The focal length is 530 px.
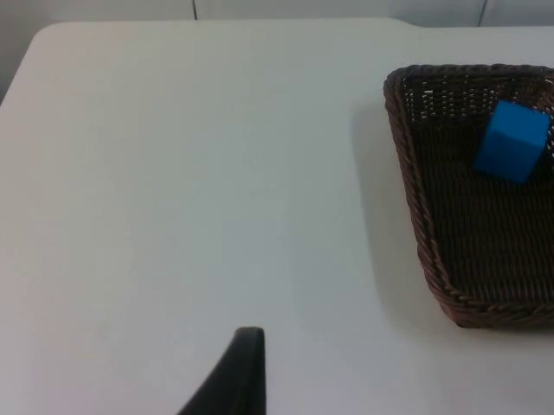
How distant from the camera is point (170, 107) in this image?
618 mm

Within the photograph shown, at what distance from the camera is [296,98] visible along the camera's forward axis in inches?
24.80

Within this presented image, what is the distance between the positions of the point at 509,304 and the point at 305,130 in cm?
29.9

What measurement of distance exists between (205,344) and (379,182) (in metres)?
0.24

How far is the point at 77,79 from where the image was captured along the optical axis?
652 millimetres

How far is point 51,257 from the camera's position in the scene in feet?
1.58

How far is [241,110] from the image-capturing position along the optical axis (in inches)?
24.24

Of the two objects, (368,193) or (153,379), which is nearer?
(153,379)

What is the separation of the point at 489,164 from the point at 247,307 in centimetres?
27.2

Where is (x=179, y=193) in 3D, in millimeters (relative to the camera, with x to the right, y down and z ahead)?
(-101, -24, 532)

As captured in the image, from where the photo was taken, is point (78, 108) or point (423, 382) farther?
point (78, 108)

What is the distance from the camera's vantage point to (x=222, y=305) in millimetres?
449

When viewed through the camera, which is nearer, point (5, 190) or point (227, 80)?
point (5, 190)

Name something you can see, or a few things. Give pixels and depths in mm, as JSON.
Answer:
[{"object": "big blue cube", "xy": [512, 143], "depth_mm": 489}, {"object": "basket", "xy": [407, 172], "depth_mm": 455}]

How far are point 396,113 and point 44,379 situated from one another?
377mm

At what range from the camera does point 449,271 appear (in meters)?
0.46

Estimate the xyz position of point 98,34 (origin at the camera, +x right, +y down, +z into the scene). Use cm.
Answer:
(-24.4, -24.5, 71.7)

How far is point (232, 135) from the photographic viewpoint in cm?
58.7
